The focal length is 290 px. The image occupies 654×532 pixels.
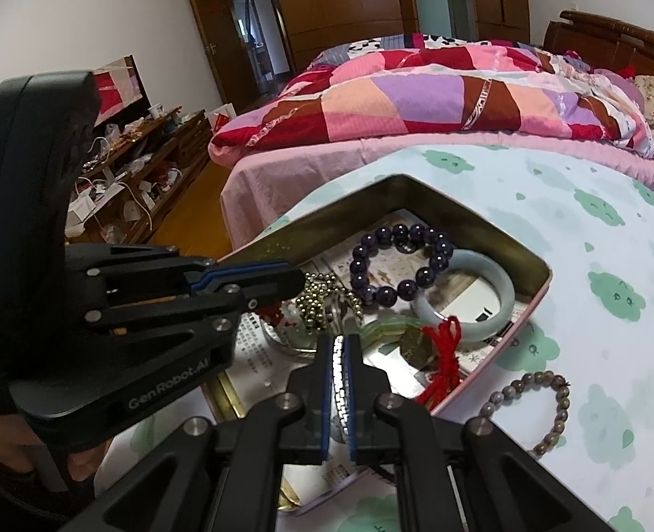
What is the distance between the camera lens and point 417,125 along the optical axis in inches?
26.40

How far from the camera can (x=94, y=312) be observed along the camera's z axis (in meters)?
0.080

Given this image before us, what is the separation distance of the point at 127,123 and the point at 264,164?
1.537m

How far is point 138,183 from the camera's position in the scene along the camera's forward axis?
4.564 ft

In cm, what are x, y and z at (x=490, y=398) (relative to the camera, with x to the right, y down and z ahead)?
(9.4, 7.6, 13.7)

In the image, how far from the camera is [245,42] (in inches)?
117.17

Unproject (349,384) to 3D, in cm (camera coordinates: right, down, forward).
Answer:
(0.7, 3.7, 8.8)

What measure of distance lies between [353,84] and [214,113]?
2.297 meters

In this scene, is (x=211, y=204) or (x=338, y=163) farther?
(x=211, y=204)

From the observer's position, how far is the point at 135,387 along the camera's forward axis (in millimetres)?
64

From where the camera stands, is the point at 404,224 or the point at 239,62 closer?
the point at 404,224

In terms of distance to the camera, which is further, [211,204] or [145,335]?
[211,204]

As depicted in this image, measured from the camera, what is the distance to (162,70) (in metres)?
1.781

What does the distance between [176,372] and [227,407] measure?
0.078 m

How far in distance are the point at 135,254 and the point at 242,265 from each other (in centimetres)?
6.0

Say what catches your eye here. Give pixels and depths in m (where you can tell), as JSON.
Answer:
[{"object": "pale jade bangle", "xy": [497, 273]}, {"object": "open metal tin", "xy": [542, 273], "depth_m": 0.144}, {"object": "brown bead bracelet", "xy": [535, 402]}, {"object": "dark purple bead bracelet", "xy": [403, 237]}, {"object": "silver rhinestone strand", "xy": [341, 383]}, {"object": "gold bead chain", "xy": [317, 299]}]

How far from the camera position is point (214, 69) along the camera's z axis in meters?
2.509

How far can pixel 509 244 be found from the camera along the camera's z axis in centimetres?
16.2
